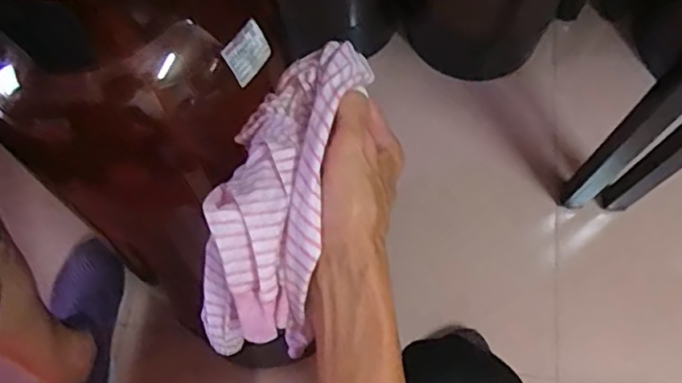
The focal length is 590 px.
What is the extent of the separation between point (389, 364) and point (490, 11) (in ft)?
2.155

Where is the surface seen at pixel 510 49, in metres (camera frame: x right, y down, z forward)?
(0.254, -0.213, 0.890)

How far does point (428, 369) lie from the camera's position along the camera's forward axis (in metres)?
0.372

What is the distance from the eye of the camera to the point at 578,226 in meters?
0.900

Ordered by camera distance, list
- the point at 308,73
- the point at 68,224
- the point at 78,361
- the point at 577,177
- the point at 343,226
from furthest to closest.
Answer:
the point at 68,224
the point at 577,177
the point at 78,361
the point at 308,73
the point at 343,226

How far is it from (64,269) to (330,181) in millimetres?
554

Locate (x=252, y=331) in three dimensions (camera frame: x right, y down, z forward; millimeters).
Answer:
(-54, 85, 359)

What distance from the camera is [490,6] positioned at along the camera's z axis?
0.830m

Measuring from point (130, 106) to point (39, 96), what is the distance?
0.059 metres

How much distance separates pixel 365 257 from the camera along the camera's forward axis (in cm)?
32.3

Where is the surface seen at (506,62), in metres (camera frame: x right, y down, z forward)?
(0.253, -0.198, 0.910)

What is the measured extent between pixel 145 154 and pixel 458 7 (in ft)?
1.834

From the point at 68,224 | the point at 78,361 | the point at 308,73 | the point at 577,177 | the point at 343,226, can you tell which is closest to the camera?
the point at 343,226

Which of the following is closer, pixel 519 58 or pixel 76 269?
pixel 76 269

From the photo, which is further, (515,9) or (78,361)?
(515,9)

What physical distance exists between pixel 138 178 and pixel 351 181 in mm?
243

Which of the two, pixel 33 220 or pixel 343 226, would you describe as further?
pixel 33 220

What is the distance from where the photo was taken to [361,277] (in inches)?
12.68

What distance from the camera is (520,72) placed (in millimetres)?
921

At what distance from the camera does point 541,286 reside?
2.700ft

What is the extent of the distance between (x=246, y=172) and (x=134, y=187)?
0.614 ft

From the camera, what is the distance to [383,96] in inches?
36.66

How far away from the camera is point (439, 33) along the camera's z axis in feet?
2.948
